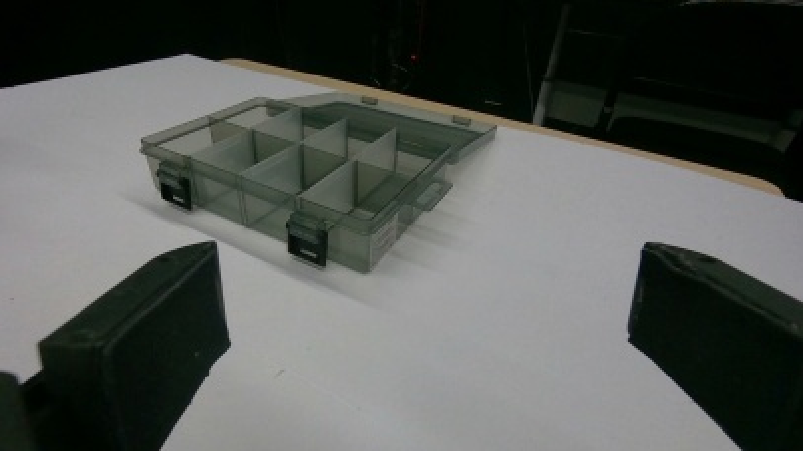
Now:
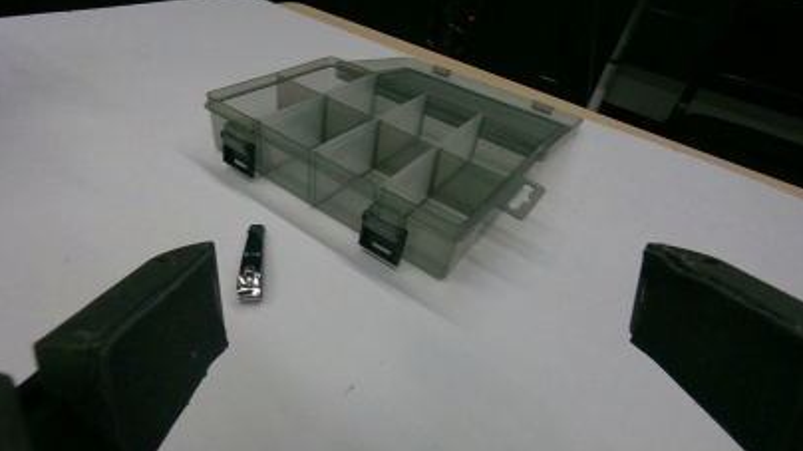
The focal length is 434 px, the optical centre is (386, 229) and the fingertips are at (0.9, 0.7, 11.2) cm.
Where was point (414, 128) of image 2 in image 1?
[340, 149]
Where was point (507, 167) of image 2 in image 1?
[419, 171]
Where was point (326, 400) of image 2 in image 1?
[258, 384]
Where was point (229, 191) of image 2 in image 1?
[168, 224]
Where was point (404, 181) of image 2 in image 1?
[323, 191]
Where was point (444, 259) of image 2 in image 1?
[364, 254]
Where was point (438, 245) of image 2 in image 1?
[357, 242]
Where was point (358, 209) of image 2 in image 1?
[283, 221]
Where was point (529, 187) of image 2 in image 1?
[438, 184]
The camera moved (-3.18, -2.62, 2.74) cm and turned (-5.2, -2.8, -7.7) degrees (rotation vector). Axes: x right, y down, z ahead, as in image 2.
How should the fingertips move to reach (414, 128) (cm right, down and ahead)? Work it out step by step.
Same point in image 1: (340, 149)
Lens distortion: small
Without the rotation = (340, 149) rotated by (5.2, 2.8, 7.7) degrees = (375, 104)
Shift in x = 375 - 414 = -39 px
Pixels from centre = 375 - 386 = -11 px
Depth = (focal length * move right - pixels from centre * move ahead) / shift = (434 * (-3.18) - (-11) * 2.74) / (-39) = (-1380.12 - (-30.14)) / (-39) = -1349.98 / (-39) = 34.6 cm
Right of the camera = (x - centre x) * depth / focal length = (414 - 386) * 34.6 / 434 = 2.2 cm
Down from the camera = (y - centre y) * depth / focal length = (128 - 229) * 34.6 / 434 = -8.1 cm
From the fingertips = (right, down, depth) - fingertips = (2.2, -8.1, 34.6) - (0.9, 0.7, 11.2) = (1.3, -8.8, 23.4) cm
Between the fingers? no
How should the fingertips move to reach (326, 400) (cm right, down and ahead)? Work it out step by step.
Same point in image 1: (258, 384)
Lens distortion: small
Without the rotation = (258, 384) rotated by (5.2, 2.8, 7.7) degrees = (267, 323)
Shift in y = 323 - 400 = -77 px
Pixels from centre = 323 - 229 = 94 px
Depth = (focal length * move down - pixels from centre * move ahead) / shift = (434 * (-2.62) - 94 * 2.74) / (-77) = (-1137.08 - 257.56) / (-77) = -1394.64 / (-77) = 18.1 cm
Right of the camera = (x - centre x) * depth / focal length = (326 - 386) * 18.1 / 434 = -2.5 cm
Down from the camera = (y - centre y) * depth / focal length = (400 - 229) * 18.1 / 434 = 7.1 cm
From the fingertips = (right, down, depth) - fingertips = (-2.5, 7.1, 18.1) - (0.9, 0.7, 11.2) = (-3.4, 6.4, 6.9) cm
Between the fingers? no
